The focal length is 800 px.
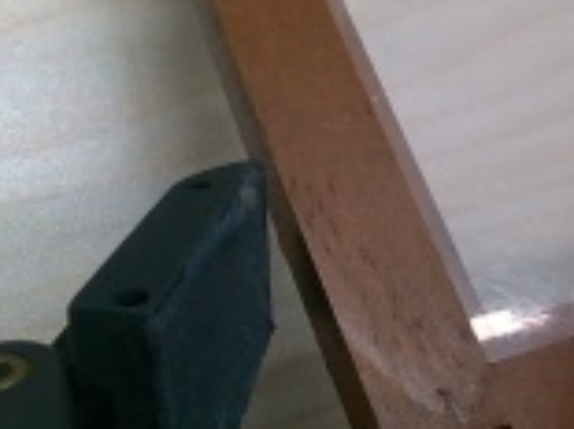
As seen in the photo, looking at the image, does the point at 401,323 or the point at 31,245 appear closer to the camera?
the point at 401,323

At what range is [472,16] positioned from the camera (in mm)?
174

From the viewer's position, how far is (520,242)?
15.7 centimetres

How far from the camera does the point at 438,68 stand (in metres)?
0.167

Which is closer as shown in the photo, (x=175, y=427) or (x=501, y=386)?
(x=175, y=427)

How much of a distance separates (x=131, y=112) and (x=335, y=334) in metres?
0.067

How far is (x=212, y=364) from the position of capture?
0.269 feet

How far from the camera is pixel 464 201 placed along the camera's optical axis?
0.515ft

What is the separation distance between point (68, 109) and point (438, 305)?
0.249 ft

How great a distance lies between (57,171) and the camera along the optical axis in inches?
5.44

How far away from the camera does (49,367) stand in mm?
71

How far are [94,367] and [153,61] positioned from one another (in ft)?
0.286

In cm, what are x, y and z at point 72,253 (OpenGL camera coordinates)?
(-3.3, -0.6, -13.5)

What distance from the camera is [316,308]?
9.9cm

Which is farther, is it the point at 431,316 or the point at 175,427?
the point at 431,316

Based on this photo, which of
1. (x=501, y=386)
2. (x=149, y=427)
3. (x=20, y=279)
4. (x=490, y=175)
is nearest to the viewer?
(x=149, y=427)

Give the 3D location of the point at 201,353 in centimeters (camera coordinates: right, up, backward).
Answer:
(-0.8, -1.3, -7.9)

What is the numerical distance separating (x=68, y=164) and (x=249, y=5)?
0.043 m

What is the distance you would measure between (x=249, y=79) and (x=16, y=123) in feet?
0.157

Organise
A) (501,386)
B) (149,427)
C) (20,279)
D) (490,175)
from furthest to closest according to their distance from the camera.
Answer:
(490,175)
(20,279)
(501,386)
(149,427)

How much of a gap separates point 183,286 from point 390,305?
0.101 feet

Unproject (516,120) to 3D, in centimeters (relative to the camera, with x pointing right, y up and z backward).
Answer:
(5.0, 2.0, -16.8)

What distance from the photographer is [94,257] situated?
135 millimetres
